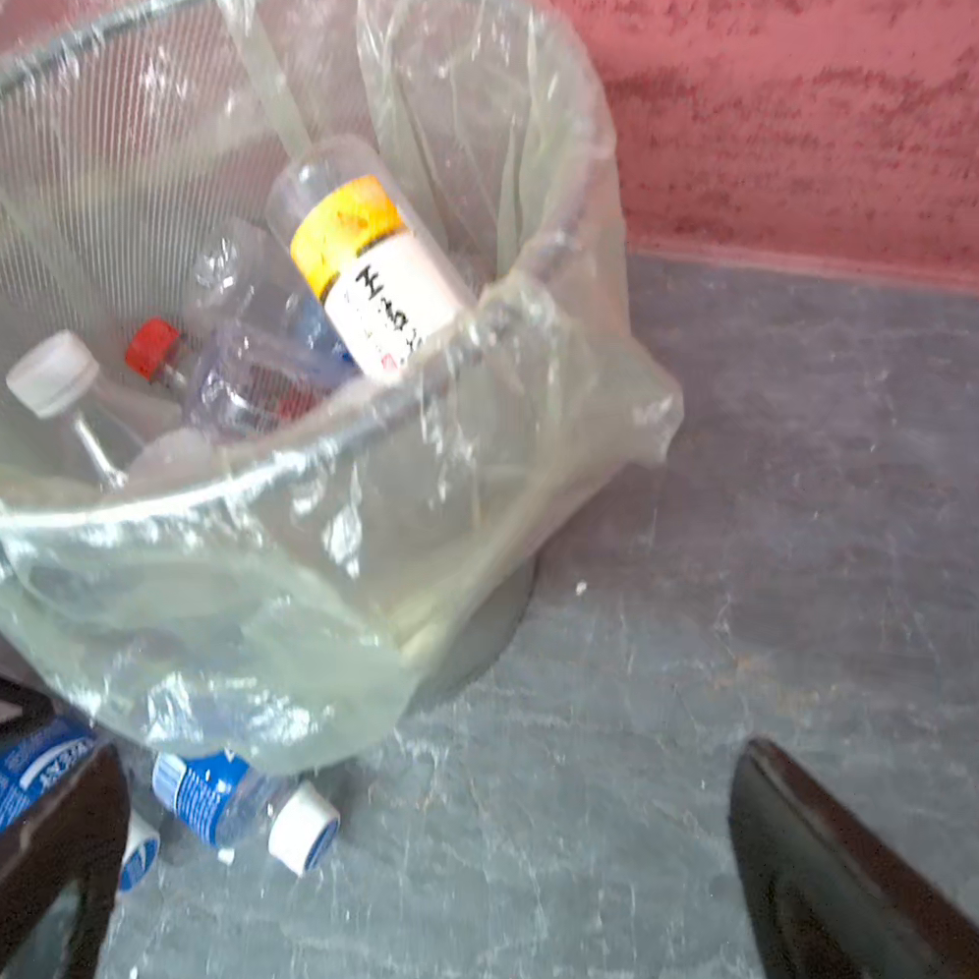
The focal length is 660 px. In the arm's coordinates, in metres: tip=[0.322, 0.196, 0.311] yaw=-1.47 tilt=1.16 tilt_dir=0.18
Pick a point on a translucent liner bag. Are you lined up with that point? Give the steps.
Translucent liner bag: at (262, 641)
Going straight down, the gripper lands at: (532, 924)
Gap right in the image: about -0.052 m
Gap up in the image: about 0.046 m
Image right, in the arm's axes = (cos(yaw), sin(yaw)) = (cos(-1.47), sin(-1.47)) = (0.101, -0.995)
Image up, in the arm's axes = (-sin(yaw), cos(yaw)) = (0.995, 0.101)
Move = gap right * image right + gap up * image up = -0.052 * (0.101, -0.995) + 0.046 * (0.995, 0.101) = (0.041, 0.056) m
Goal = tip + move = (0.322, 0.196) + (0.041, 0.056) = (0.363, 0.252) m
Length of the move = sqrt(0.041^2 + 0.056^2) = 0.069 m
Lined up (within 0.02 m)? 0.069 >= 0.02, so no
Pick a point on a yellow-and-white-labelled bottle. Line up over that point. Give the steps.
Yellow-and-white-labelled bottle: at (373, 284)
Going straight down, the gripper lands at: (532, 924)
Gap right in the image: about -0.029 m
Gap up in the image: about 0.185 m
Image right, in the arm's axes = (cos(yaw), sin(yaw)) = (cos(-1.47), sin(-1.47)) = (0.101, -0.995)
Image up, in the arm's axes = (-sin(yaw), cos(yaw)) = (0.995, 0.101)
Move = gap right * image right + gap up * image up = -0.029 * (0.101, -0.995) + 0.185 * (0.995, 0.101) = (0.181, 0.048) m
Goal = tip + move = (0.322, 0.196) + (0.181, 0.048) = (0.503, 0.244) m
Length of the move = sqrt(0.181^2 + 0.048^2) = 0.187 m
Already lined up (within 0.02 m)? 0.187 >= 0.02, so no
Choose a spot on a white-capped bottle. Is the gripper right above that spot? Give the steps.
White-capped bottle: at (52, 376)
Going straight down, the gripper lands at: (532, 924)
Gap right in the image: about -0.160 m
Gap up in the image: about 0.159 m
Image right, in the arm's axes = (cos(yaw), sin(yaw)) = (cos(-1.47), sin(-1.47)) = (0.101, -0.995)
Image up, in the arm's axes = (-sin(yaw), cos(yaw)) = (0.995, 0.101)
Move = gap right * image right + gap up * image up = -0.160 * (0.101, -0.995) + 0.159 * (0.995, 0.101) = (0.142, 0.175) m
Goal = tip + move = (0.322, 0.196) + (0.142, 0.175) = (0.464, 0.371) m
Length of the move = sqrt(0.142^2 + 0.175^2) = 0.225 m
Lined up (within 0.02 m)? 0.225 >= 0.02, so no
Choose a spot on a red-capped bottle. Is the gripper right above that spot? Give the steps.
Red-capped bottle: at (153, 346)
Going straight down, the gripper lands at: (532, 924)
Gap right in the image: about -0.160 m
Gap up in the image: about 0.224 m
Image right, in the arm's axes = (cos(yaw), sin(yaw)) = (cos(-1.47), sin(-1.47)) = (0.101, -0.995)
Image up, in the arm's axes = (-sin(yaw), cos(yaw)) = (0.995, 0.101)
Move = gap right * image right + gap up * image up = -0.160 * (0.101, -0.995) + 0.224 * (0.995, 0.101) = (0.207, 0.182) m
Goal = tip + move = (0.322, 0.196) + (0.207, 0.182) = (0.529, 0.378) m
Length of the move = sqrt(0.207^2 + 0.182^2) = 0.276 m
Lined up (within 0.02 m)? 0.276 >= 0.02, so no
